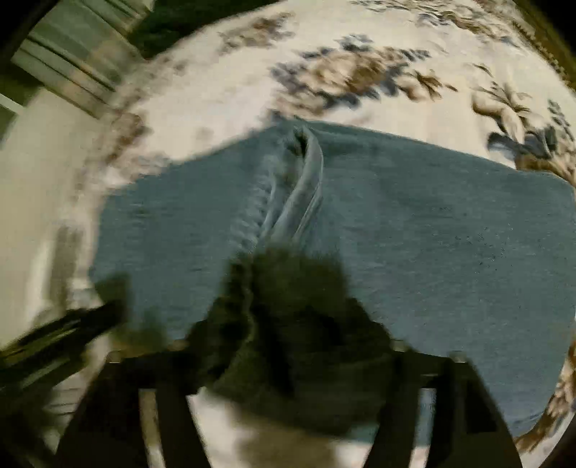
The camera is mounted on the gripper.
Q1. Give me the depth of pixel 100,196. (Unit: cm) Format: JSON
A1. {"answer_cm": 19.1}

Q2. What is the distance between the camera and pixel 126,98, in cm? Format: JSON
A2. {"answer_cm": 28.9}

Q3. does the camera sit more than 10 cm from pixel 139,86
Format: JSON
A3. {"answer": true}

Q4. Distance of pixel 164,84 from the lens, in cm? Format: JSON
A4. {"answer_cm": 20.4}

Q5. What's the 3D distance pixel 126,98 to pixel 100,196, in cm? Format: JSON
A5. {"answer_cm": 28.3}

